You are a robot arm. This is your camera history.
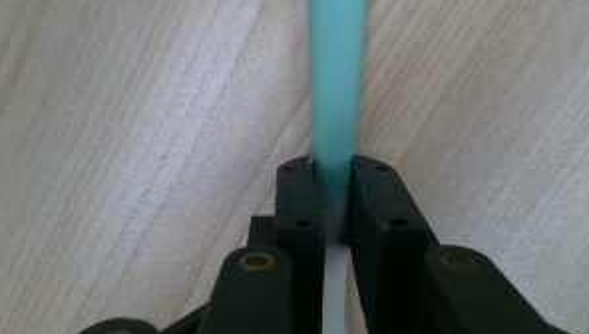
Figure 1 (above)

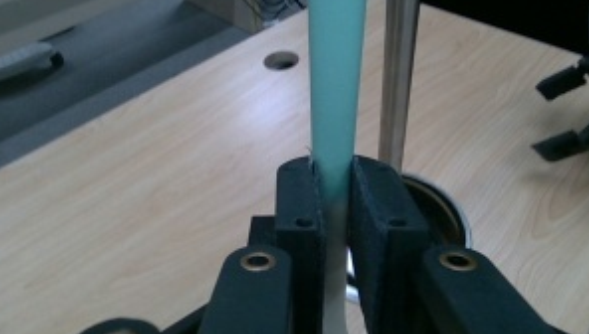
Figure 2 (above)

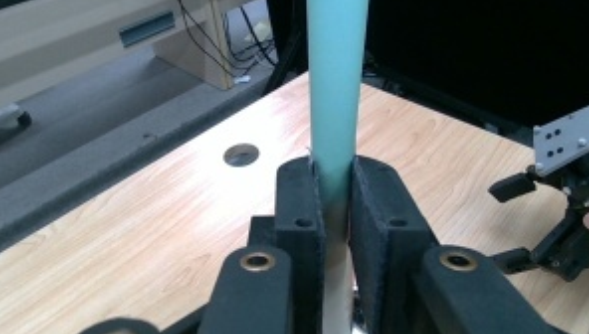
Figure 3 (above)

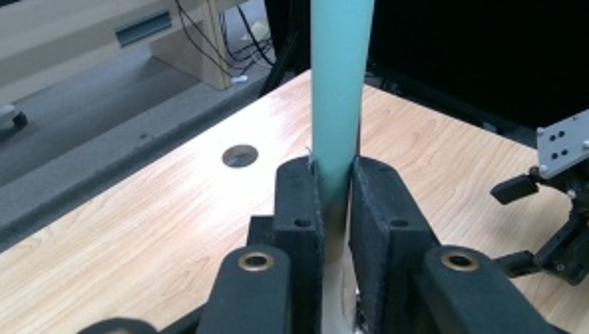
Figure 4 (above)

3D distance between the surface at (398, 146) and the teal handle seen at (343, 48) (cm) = 51.5
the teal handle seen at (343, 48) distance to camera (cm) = 8.4
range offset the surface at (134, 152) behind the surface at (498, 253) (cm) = 121.9
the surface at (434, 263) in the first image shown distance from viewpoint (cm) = 7.0
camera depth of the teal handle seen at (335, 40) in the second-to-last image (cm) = 8.2
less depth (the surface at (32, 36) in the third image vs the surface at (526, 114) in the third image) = surface at (526, 114) in the third image
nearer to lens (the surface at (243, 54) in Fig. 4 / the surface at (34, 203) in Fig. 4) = surface at (34, 203) in Fig. 4
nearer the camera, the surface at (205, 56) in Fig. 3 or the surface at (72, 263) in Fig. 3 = surface at (72, 263) in Fig. 3
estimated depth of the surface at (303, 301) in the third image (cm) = 7.9
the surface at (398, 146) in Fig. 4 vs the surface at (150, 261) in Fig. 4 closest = surface at (150, 261) in Fig. 4
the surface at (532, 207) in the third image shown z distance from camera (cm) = 48.6
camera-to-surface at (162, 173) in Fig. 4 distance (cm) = 57.5
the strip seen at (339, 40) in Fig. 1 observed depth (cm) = 8.4
